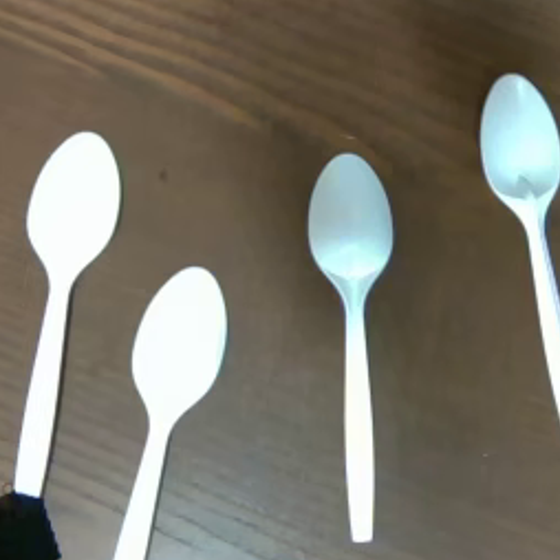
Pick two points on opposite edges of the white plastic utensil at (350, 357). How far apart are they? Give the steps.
Actual span ≈ 15.8 cm
Opposite edges: (350, 155), (350, 514)
Span in pixels = 514 - 155 = 359 px
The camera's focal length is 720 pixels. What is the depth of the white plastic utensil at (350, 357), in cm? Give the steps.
Distance from the camera = focal length * actual span / span in pixels = 720 * 15.8 / 359 = 31.7 cm
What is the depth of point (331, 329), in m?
0.314
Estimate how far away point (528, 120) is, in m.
0.325
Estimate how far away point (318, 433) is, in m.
0.307
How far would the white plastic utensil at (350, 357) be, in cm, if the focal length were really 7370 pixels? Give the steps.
Distance from the camera = focal length * actual span / span in pixels = 7370 * 15.8 / 359 = 324.4 cm
